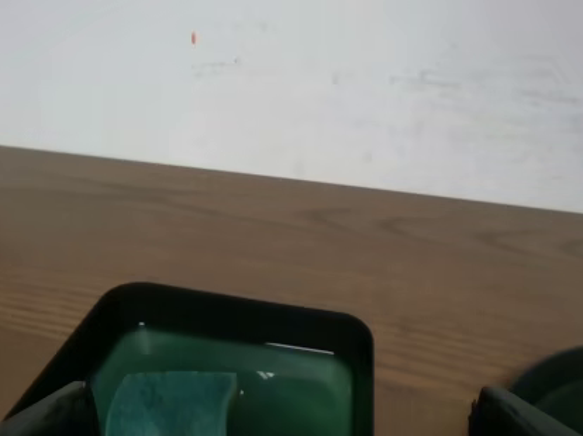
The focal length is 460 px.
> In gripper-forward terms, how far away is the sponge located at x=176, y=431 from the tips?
10.3 cm
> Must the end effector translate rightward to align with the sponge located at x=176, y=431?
no
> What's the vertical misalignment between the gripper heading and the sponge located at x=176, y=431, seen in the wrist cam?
down: 12.1 cm
